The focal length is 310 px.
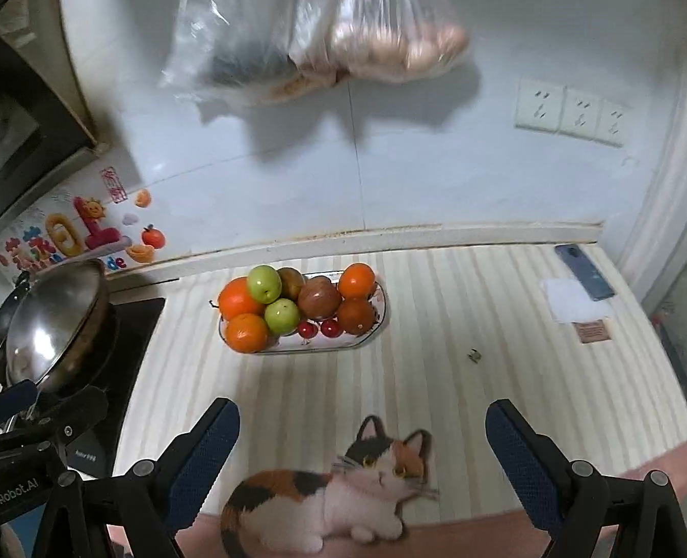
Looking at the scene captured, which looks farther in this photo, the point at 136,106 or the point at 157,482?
the point at 136,106

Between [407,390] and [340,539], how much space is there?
224 millimetres

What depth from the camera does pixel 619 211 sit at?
0.517 meters

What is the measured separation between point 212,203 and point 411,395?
0.487 metres

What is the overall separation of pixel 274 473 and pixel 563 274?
623 mm

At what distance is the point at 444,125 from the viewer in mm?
451

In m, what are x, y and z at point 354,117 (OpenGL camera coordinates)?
(0.015, 0.256, -0.450)

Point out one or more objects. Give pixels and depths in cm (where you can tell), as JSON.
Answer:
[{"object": "phone", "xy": [584, 271], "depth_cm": 51.0}, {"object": "glass fruit tray", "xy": [381, 318]}]

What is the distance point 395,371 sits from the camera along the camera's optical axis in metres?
0.435

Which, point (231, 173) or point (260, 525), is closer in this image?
point (260, 525)

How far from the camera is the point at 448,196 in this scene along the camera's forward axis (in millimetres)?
549

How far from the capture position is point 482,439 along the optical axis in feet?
1.121

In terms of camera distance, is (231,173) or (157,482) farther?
(231,173)

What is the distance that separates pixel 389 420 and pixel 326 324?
0.574 feet

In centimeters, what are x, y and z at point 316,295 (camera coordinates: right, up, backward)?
(-4.1, -2.4, -47.7)

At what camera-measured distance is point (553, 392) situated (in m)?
0.363

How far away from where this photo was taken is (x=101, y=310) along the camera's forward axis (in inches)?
17.46

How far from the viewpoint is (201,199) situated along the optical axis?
54.7 cm
